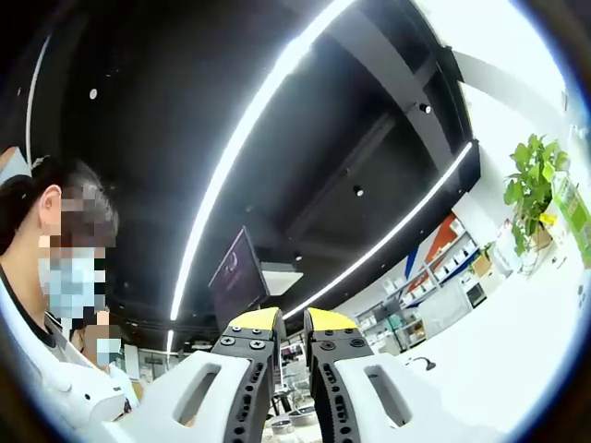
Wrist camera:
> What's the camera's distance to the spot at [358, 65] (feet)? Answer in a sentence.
The spot at [358, 65] has a depth from the camera of 5.2 feet.
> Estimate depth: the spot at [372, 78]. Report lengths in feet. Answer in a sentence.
The image puts the spot at [372, 78] at a depth of 5.7 feet.
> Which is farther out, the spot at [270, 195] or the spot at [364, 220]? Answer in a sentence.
Of the spot at [270, 195] and the spot at [364, 220], the camera is farther from the spot at [364, 220].
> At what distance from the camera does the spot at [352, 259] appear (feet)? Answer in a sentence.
The distance between the lens and the spot at [352, 259] is 13.7 feet.
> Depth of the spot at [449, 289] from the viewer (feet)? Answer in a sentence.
Relative to the camera, the spot at [449, 289] sits at a depth of 3.5 feet.
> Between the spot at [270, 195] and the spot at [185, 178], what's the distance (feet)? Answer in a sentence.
Measured in 3D, the distance from the spot at [270, 195] to the spot at [185, 178] is 3.7 feet.
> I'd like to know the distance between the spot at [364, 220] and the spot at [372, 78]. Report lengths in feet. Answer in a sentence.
The straight-line distance between the spot at [364, 220] and the spot at [372, 78] is 7.9 feet.
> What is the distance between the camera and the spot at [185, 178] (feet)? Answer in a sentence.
Along the camera's viewing axis, the spot at [185, 178] is 6.8 feet out.
